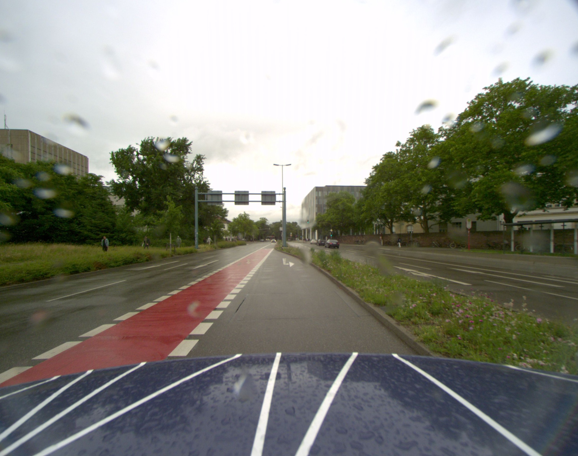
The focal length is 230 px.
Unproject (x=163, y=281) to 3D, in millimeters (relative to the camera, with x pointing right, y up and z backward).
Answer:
(-5286, -2253, -9173)

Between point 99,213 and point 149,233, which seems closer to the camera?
point 99,213

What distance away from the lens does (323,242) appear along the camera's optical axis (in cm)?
4821

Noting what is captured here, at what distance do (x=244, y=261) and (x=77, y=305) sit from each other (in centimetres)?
1083

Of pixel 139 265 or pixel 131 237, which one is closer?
pixel 139 265

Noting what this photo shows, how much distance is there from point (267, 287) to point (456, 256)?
19882mm

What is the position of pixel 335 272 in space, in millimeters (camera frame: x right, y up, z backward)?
(1825, -1802, -9044)

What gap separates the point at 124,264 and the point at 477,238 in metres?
36.6

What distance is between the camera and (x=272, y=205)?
28222mm

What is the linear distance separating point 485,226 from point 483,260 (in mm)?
27236

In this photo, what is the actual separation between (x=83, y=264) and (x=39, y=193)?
22.9 metres

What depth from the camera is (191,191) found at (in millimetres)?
36067

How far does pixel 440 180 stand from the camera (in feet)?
92.2

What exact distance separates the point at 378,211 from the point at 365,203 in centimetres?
353

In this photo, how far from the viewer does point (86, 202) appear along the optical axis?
30.1 m

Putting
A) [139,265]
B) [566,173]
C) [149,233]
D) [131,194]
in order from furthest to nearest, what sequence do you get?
[149,233]
[131,194]
[566,173]
[139,265]

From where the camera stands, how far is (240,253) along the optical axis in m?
24.9

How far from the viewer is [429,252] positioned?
2522 cm

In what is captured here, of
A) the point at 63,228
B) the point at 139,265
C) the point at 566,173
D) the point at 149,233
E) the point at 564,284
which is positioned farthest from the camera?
the point at 149,233

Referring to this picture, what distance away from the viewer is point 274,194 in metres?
28.1

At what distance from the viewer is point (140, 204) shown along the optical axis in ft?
126

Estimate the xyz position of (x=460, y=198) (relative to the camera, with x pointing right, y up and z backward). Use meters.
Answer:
(19.76, 3.33, -27.28)
